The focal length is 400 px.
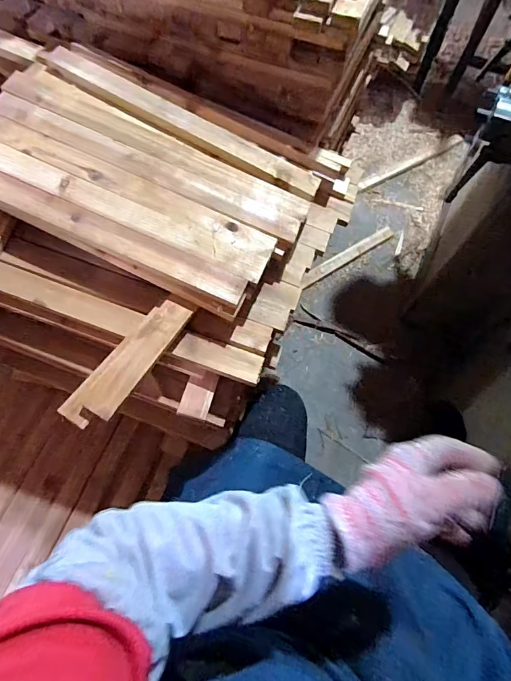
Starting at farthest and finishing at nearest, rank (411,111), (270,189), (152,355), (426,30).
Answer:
1. (411,111)
2. (426,30)
3. (270,189)
4. (152,355)

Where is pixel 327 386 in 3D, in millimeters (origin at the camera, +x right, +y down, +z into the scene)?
(222, 138, 1240)

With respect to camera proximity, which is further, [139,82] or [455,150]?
[455,150]

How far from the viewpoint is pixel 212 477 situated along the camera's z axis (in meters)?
0.622

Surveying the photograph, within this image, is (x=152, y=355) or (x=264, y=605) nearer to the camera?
(x=264, y=605)

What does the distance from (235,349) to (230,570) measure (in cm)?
30.0

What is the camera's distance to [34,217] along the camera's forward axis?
52.6cm

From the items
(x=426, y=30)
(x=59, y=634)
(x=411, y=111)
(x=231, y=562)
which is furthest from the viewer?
(x=411, y=111)

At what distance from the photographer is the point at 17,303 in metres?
0.570

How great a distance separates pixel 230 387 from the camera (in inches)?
24.33

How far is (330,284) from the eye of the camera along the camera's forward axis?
53.08 inches

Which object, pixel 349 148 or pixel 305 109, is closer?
pixel 305 109

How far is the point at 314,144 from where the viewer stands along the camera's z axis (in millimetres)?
702

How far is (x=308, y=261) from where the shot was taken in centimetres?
65.3

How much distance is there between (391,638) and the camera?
0.503m

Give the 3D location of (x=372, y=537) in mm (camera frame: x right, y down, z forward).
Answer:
(94, 158, 332)

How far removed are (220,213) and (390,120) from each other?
1.444 m

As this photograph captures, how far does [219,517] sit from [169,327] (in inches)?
10.37

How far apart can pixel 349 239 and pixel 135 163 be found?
100.8cm

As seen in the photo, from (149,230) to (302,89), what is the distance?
14.21 inches

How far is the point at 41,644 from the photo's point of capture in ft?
0.788

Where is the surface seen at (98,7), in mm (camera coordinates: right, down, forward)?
(-267, -567, 646)

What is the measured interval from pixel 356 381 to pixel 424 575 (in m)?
0.706
